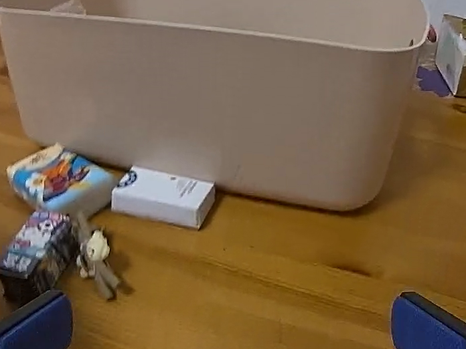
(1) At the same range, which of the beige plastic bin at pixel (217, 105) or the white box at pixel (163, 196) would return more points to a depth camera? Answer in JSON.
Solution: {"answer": "the beige plastic bin"}
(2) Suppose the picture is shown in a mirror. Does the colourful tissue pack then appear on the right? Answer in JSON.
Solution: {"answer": "yes"}
